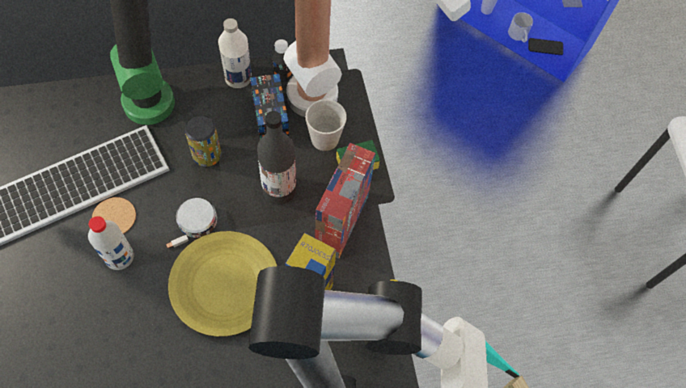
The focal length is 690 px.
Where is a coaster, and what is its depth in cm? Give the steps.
Pixel: (116, 212)
Endpoints: (100, 203), (134, 221)
Size in pixels = sqrt((134 - 100)**2 + (221 - 203)**2) = 38 px
Actual size ~ 8.8 cm
Depth = focal length * actual size / size in pixels = 690 * 8.8 / 38 = 159.8 cm
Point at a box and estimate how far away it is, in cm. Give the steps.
Pixel: (268, 101)
Endpoints: (255, 109), (284, 104)
Size in pixels = sqrt((284 - 255)**2 + (109 - 104)**2) = 29 px
Actual size ~ 6.6 cm
Depth = focal length * actual size / size in pixels = 690 * 6.6 / 29 = 157.0 cm
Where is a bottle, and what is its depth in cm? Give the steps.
Pixel: (235, 55)
Endpoints: (221, 55), (248, 51)
Size in pixels = sqrt((248 - 221)**2 + (55 - 51)**2) = 27 px
Actual size ~ 6.2 cm
Depth = focal length * actual size / size in pixels = 690 * 6.2 / 27 = 158.4 cm
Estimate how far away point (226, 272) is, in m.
1.464
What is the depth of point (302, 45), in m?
1.455
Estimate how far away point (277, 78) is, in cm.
160.8
